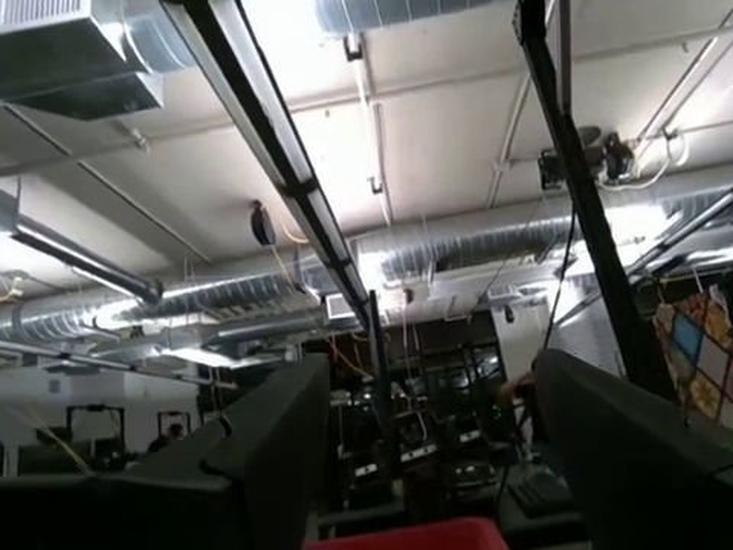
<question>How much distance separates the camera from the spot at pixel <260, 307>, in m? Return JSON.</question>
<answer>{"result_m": 5.52}</answer>
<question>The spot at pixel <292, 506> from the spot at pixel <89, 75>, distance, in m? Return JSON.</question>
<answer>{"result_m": 2.32}</answer>
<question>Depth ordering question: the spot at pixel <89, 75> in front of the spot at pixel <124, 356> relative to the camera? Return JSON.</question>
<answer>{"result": true}</answer>
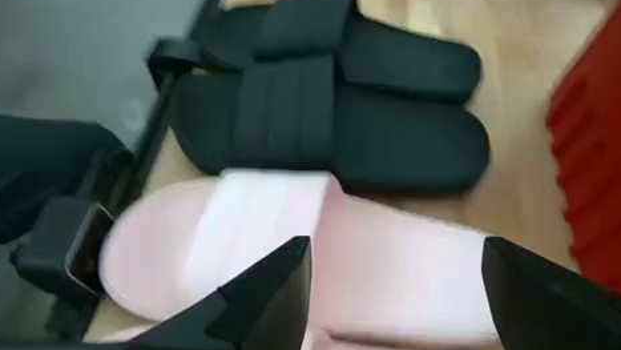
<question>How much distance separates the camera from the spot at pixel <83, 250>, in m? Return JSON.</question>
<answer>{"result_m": 0.25}</answer>
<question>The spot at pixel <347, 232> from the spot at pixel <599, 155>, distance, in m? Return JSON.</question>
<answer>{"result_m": 0.18}</answer>
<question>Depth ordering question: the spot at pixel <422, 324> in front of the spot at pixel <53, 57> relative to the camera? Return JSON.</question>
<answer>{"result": true}</answer>
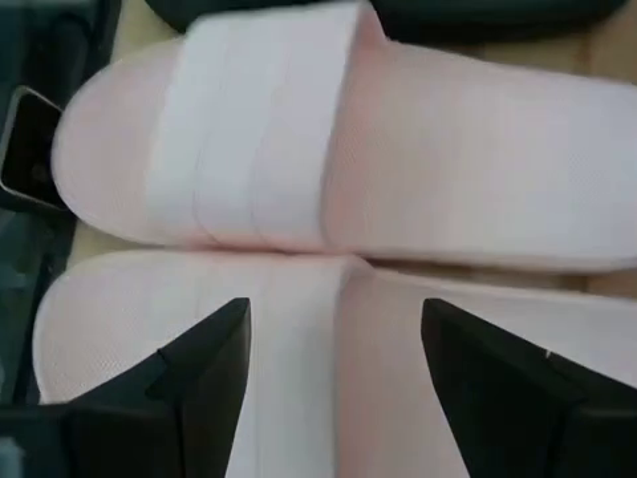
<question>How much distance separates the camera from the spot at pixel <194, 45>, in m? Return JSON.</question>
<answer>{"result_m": 0.17}</answer>
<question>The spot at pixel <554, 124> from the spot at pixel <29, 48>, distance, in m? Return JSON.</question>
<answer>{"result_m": 0.22}</answer>
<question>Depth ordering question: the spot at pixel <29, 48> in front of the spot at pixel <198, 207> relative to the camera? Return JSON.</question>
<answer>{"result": false}</answer>
